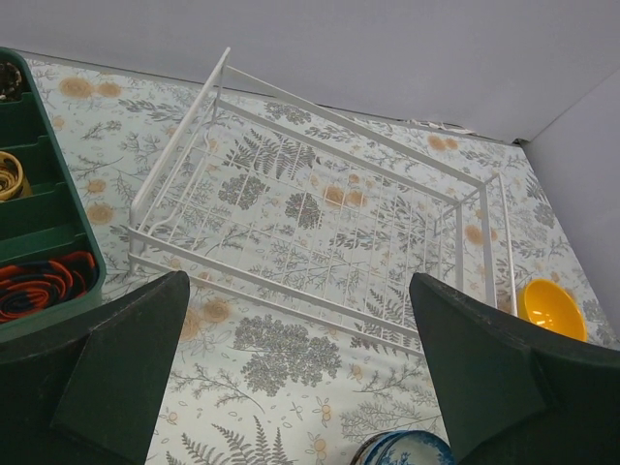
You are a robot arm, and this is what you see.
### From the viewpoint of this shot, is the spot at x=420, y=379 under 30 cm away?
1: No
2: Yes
1

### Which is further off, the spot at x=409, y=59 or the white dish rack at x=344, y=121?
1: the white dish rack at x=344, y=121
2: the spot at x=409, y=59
2

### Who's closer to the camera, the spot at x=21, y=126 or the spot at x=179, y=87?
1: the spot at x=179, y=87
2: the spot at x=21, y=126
2

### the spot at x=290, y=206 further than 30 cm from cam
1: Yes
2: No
1

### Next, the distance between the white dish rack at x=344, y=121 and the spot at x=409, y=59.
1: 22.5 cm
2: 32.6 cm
1

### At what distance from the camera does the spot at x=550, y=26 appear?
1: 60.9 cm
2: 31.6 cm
1

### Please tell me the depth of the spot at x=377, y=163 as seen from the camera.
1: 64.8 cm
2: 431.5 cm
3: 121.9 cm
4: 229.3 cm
1

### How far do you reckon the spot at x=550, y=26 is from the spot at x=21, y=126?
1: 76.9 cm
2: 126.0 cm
1

